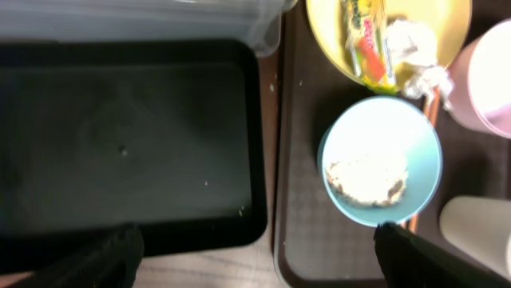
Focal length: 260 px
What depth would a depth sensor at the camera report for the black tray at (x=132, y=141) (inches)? 10.0 inches
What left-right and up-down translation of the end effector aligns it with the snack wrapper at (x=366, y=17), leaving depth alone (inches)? right: 4.4 inches; up: 2.9 inches
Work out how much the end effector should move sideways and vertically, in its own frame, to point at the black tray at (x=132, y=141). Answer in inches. left: 4.9 inches; down: 1.5 inches
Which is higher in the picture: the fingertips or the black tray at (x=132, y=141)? the black tray at (x=132, y=141)
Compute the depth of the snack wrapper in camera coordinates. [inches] 10.5 inches
